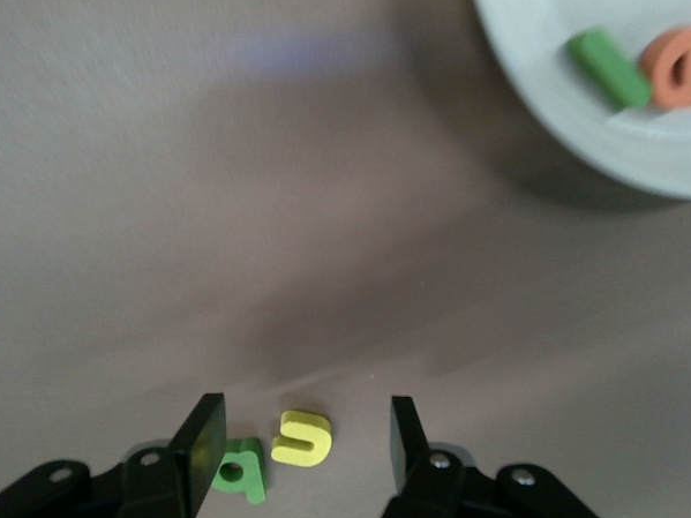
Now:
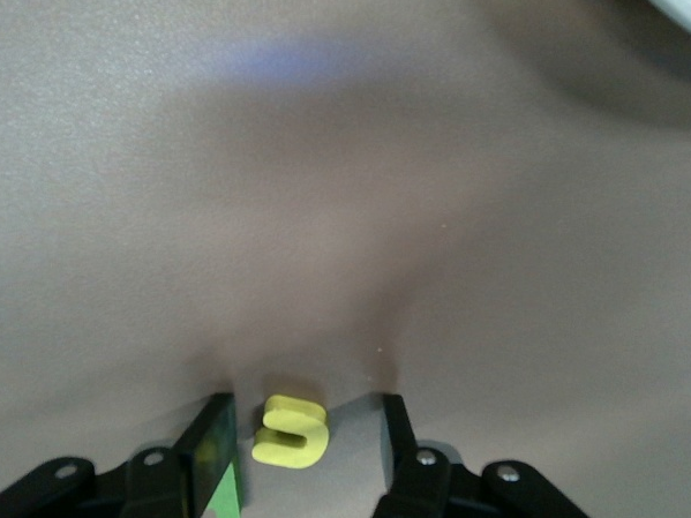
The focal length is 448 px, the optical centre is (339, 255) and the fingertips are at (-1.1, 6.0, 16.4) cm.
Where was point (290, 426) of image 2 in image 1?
[301, 434]
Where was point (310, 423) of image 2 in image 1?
[317, 432]
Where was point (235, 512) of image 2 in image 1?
[261, 493]
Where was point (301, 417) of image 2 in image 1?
[310, 427]
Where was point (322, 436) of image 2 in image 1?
[326, 441]
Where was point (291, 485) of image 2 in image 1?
[301, 478]
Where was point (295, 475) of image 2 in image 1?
[304, 471]
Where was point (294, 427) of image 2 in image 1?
[304, 435]
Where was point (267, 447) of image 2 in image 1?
[282, 450]
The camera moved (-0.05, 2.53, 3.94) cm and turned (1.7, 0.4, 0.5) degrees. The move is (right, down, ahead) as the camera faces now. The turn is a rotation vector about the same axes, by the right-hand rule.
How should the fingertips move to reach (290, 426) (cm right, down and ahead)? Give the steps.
Match in image 1: (301, 434)
Lens distortion: small
Without the rotation = (301, 434) rotated by (-1.7, -0.4, -0.5) degrees = (299, 450)
Parallax in y = 450 - 426 = 24 px
Pixels from centre = 450 - 255 = 195 px
Depth = (focal length * move down - pixels from centre * move ahead) / parallax = (448 * 2.53 - 195 * 3.94) / 24 = (1133.44 - 768.3) / 24 = 365.14 / 24 = 15.2 cm
Right of the camera = (x - centre x) * depth / focal length = (290 - 339) * 15.2 / 448 = -1.7 cm
Down from the camera = (y - centre y) * depth / focal length = (426 - 255) * 15.2 / 448 = 5.8 cm
From the fingertips = (right, down, depth) - fingertips = (-1.7, 5.8, 15.2) - (-1.1, 6.0, 16.4) = (-0.6, -0.2, -1.2) cm
Between the fingers? yes
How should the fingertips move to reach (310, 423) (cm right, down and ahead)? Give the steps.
Match in image 1: (317, 432)
Lens distortion: small
Without the rotation = (317, 432) rotated by (-1.7, -0.4, -0.5) degrees = (315, 448)
Parallax in y = 448 - 423 = 25 px
Pixels from centre = 448 - 255 = 193 px
Depth = (focal length * move down - pixels from centre * move ahead) / parallax = (448 * 2.53 - 193 * 3.94) / 25 = (1133.44 - 760.42) / 25 = 373.02 / 25 = 14.9 cm
Right of the camera = (x - centre x) * depth / focal length = (310 - 339) * 14.9 / 448 = -1.0 cm
Down from the camera = (y - centre y) * depth / focal length = (423 - 255) * 14.9 / 448 = 5.6 cm
From the fingertips = (right, down, depth) - fingertips = (-1.0, 5.6, 14.9) - (-1.1, 6.0, 16.4) = (0.1, -0.4, -1.5) cm
Between the fingers? yes
